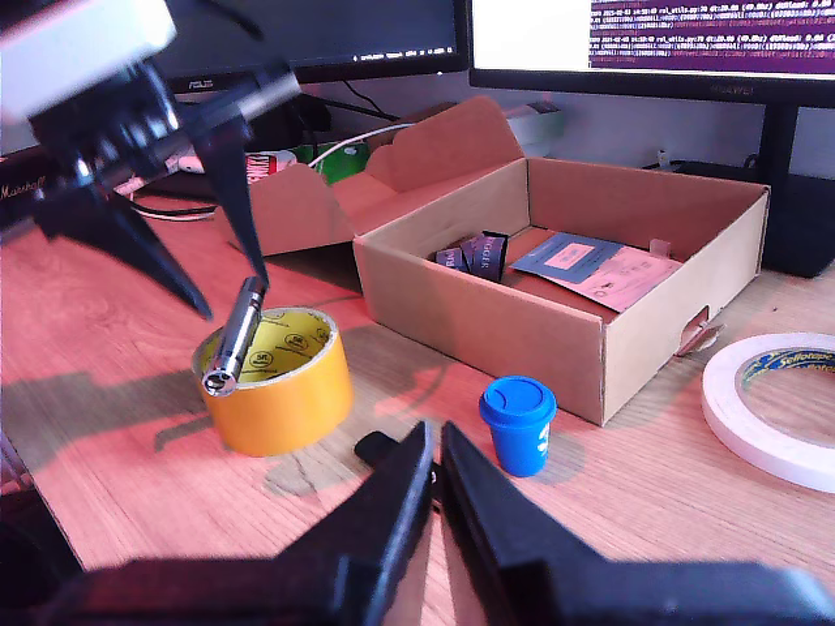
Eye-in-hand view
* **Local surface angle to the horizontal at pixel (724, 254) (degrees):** 90 deg
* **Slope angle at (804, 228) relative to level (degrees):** 1 deg
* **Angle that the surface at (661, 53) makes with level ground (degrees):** 89 deg
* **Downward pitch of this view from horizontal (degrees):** 31 deg
